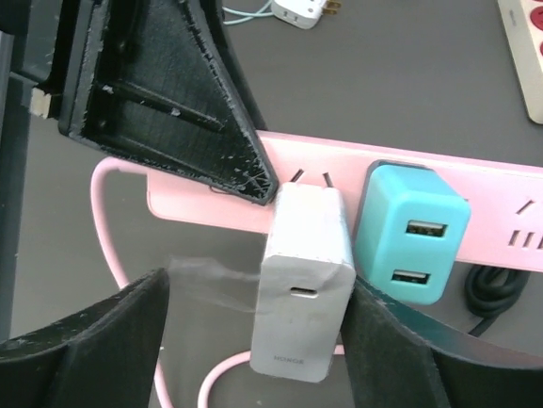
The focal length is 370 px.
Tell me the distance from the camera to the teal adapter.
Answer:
roughly 12.0 cm
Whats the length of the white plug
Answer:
roughly 7.4 cm
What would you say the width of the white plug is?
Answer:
roughly 2.9 cm
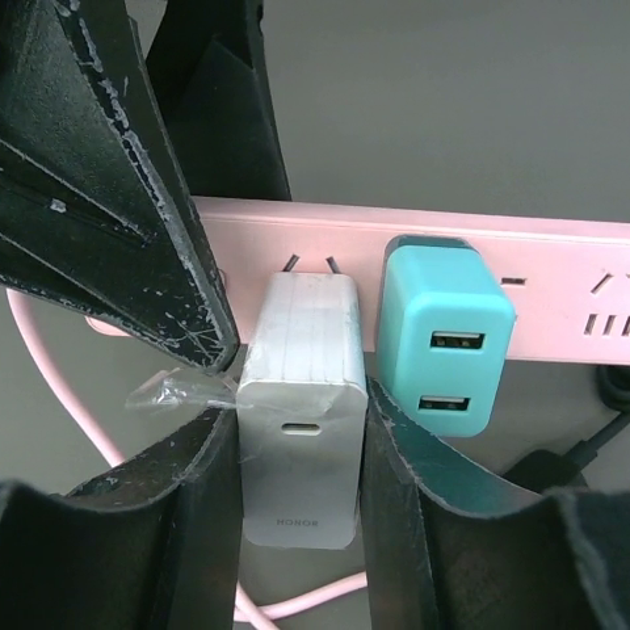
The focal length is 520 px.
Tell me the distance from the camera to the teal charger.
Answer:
roughly 12.2 cm
